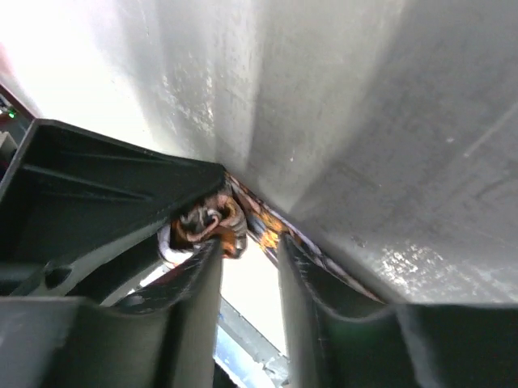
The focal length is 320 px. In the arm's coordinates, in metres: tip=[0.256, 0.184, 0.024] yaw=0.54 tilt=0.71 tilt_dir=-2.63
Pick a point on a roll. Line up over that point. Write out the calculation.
Roll: at (206, 222)
Where the gripper would land: (268, 222)
Offset right in the picture ≈ -0.021 m
Offset up in the picture ≈ 0.004 m
Picture right, in the arm's axes = (cos(yaw), sin(yaw)) = (cos(0.54), sin(0.54)) = (0.858, 0.514)
Picture up, in the arm's axes = (-sin(yaw), cos(yaw)) = (-0.514, 0.858)
Move = offset right × picture right + offset up × picture up = -0.021 × (0.858, 0.514) + 0.004 × (-0.514, 0.858) = (-0.020, -0.007) m
Goal = tip + move = (0.256, 0.184) + (-0.020, -0.007) = (0.236, 0.177) m
Length of the move = √((-0.020)² + (-0.007)²) = 0.021 m
Lined up before the move (within 0.02 m)? 0.021 ≥ 0.02, so no
